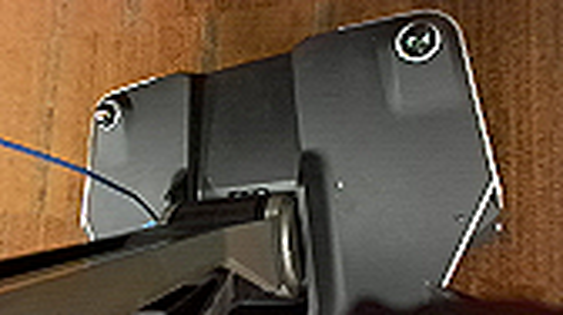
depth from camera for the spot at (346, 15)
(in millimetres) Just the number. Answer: 735
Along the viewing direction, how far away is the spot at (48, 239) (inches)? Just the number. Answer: 38.3
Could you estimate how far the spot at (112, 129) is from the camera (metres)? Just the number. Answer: 0.572
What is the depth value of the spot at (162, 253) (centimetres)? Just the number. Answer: 17.5
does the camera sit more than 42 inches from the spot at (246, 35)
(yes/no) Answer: No.
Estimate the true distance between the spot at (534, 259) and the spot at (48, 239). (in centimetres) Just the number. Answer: 130.0
